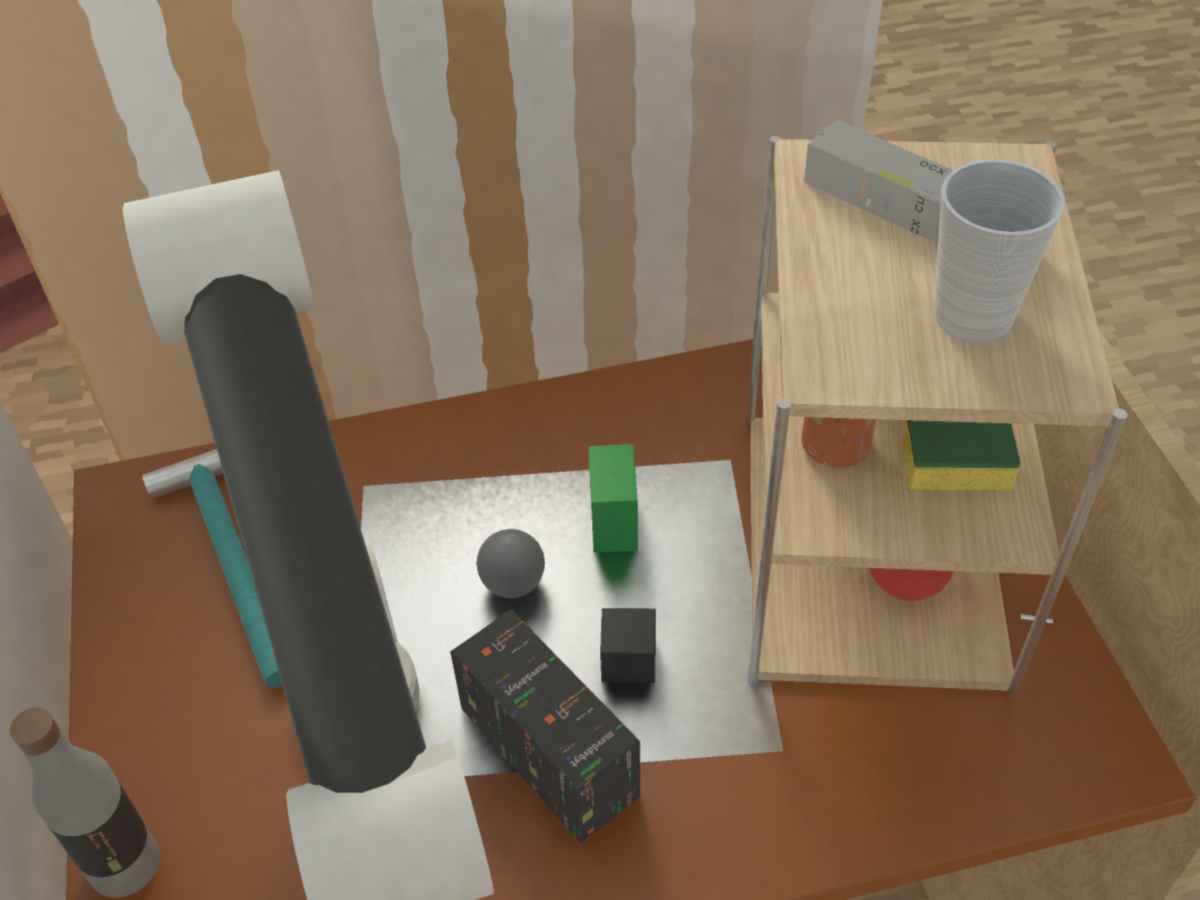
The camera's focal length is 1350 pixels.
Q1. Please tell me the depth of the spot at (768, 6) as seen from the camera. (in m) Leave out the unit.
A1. 1.47

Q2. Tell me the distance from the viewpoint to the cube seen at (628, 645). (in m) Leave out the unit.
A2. 1.22

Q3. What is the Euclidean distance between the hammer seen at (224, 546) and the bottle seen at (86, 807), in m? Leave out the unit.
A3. 0.36

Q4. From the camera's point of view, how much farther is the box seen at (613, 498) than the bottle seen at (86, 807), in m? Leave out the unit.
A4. 0.27

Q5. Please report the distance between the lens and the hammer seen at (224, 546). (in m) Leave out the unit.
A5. 1.33

